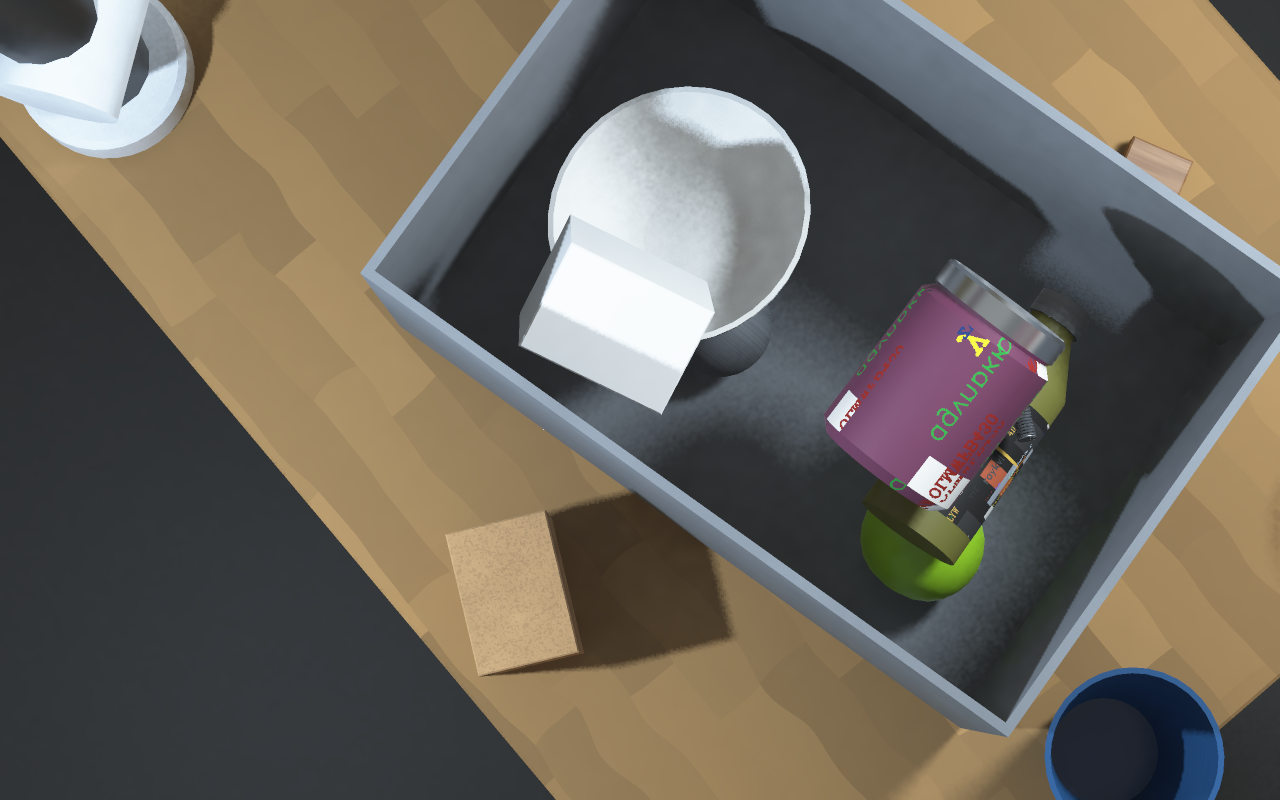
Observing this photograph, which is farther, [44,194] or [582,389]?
[44,194]

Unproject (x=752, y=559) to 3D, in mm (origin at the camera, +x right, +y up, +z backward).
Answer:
(55, -78, -1447)

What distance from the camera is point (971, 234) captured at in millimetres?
1638

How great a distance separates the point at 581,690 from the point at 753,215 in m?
0.277

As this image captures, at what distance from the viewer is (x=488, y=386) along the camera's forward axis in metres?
1.603

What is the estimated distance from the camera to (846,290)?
1.635 m

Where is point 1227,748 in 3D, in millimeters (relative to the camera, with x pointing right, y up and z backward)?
(473, -281, -2380)

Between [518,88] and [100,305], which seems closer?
[518,88]

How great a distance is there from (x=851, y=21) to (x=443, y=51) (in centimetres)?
26.1

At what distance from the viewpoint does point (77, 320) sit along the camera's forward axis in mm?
2416

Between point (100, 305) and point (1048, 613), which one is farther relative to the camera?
point (100, 305)

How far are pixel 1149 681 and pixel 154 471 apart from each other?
1098 millimetres

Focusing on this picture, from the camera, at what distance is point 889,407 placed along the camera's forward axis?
143.1 cm

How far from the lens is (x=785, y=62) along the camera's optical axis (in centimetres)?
164.7

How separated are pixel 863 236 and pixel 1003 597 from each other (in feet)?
0.701

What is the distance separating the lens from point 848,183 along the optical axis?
1.641 m

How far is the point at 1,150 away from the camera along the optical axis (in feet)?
7.971
